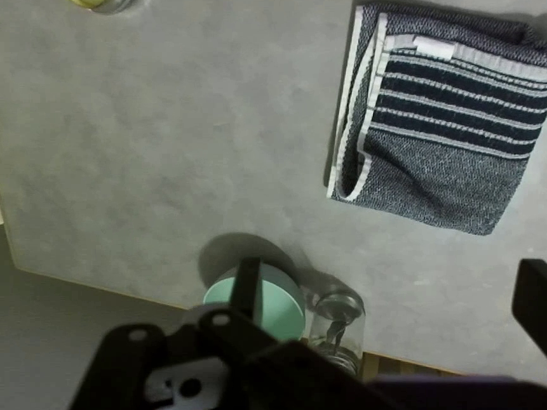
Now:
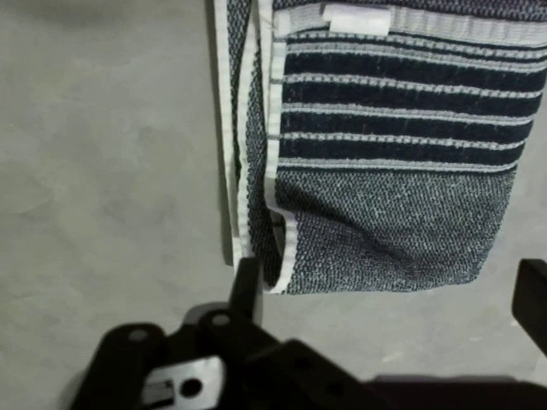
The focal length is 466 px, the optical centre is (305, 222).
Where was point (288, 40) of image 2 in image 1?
[390, 53]
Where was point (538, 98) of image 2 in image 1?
[543, 114]
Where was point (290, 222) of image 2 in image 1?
[367, 160]
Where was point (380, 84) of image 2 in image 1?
[442, 87]
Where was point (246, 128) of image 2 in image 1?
[355, 99]
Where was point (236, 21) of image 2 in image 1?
[364, 36]
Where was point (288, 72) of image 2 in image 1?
[387, 71]
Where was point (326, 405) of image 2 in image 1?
on the gripper
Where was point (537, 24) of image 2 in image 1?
[541, 68]
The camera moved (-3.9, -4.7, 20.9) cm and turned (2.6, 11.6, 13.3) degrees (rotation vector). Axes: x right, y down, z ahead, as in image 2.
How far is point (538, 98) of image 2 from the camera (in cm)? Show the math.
In image 1: (543, 114)
Lens distortion: small
Without the rotation = (543, 114) rotated by (-2.6, -11.6, -13.3) degrees = (407, 106)
Disparity in x = 407 - 538 = -131 px
Pixels from centre = 407 - 305 = 102 px
Depth = (focal length · move right - pixels from centre · move ahead) / disparity = (466 · (-3.9) - 102 · 20.9) / (-131) = (-1817.4 - 2131.8) / (-131) = -3949.2 / (-131) = 30.1 cm
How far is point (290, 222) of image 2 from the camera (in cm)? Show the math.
In image 1: (367, 160)
Lens distortion: small
Without the rotation = (367, 160) rotated by (-2.6, -11.6, -13.3) degrees = (260, 180)
Disparity in y = 180 - 222 = -42 px
Pixels from centre = 180 - 222 = -42 px
Depth = (focal length · move down - pixels from centre · move ahead) / disparity = (466 · (-4.7) - (-42) · 20.9) / (-42) = (-2190.2 - (-877.8)) / (-42) = -1312.4 / (-42) = 31.2 cm
